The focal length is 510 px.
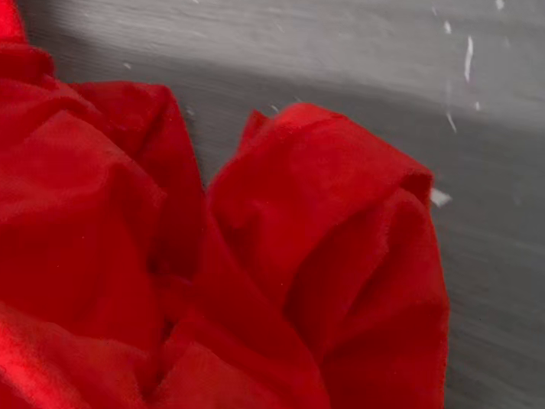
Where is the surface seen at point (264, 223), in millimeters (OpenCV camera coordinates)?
(-4, 5, 175)

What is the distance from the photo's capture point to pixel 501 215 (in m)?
0.212

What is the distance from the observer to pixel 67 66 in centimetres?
28.5

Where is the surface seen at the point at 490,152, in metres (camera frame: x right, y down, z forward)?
(0.085, -0.020, 0.215)

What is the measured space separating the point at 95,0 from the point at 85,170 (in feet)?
0.407

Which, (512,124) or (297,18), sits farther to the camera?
(297,18)

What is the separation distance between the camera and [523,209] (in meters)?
0.210

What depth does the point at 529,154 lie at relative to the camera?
211 millimetres

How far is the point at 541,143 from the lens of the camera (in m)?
0.210

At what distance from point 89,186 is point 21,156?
3.9 centimetres

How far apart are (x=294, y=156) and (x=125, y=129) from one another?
0.373ft

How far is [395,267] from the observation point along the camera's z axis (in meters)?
0.179

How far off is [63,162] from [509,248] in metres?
0.185

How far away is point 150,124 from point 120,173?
0.141 feet

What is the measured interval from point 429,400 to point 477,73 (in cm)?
12.1

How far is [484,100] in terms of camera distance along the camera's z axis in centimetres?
21.8

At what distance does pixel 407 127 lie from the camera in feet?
0.741

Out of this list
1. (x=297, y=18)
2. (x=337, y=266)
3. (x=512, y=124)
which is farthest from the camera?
(x=297, y=18)

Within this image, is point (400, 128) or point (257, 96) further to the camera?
point (257, 96)

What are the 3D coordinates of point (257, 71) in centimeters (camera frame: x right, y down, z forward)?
(-0.9, -6.2, 24.9)

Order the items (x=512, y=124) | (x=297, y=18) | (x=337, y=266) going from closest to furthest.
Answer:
(x=337, y=266) < (x=512, y=124) < (x=297, y=18)

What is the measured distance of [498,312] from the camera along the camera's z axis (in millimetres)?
209

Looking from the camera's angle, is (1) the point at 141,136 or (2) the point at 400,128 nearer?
(2) the point at 400,128
